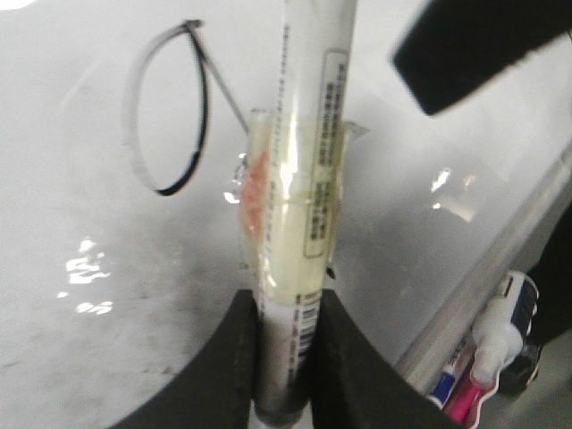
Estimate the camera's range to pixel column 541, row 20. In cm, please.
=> ~11.7 cm
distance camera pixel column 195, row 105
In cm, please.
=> ~16.8 cm
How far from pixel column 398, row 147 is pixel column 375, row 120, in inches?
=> ~0.8 in
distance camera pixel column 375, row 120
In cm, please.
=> ~23.7 cm
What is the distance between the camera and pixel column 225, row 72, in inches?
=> ~7.1 in
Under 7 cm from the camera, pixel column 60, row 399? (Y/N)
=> N
